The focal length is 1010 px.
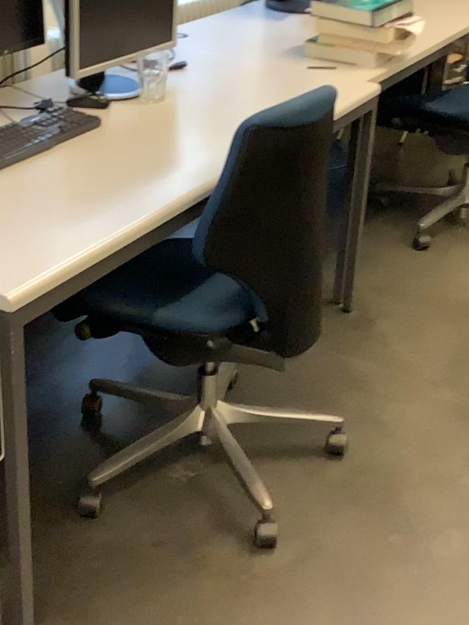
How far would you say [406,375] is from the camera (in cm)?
284

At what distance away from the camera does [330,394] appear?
8.99 feet

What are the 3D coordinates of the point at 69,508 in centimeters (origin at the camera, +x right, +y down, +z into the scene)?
(-37, 43, 225)

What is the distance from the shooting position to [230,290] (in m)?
2.26

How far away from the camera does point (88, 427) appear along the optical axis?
8.00 feet

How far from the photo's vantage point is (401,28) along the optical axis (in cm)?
332

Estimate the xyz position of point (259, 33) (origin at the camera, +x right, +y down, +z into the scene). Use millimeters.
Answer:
(82, -922, 3278)

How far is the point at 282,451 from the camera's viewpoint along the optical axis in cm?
247

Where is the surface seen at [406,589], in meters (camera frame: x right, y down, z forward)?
(0.35, 0.56, 2.09)

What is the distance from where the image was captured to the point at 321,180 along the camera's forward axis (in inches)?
80.2

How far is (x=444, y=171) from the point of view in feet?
13.8

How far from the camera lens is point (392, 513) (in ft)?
7.56

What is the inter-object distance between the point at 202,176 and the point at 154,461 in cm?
75
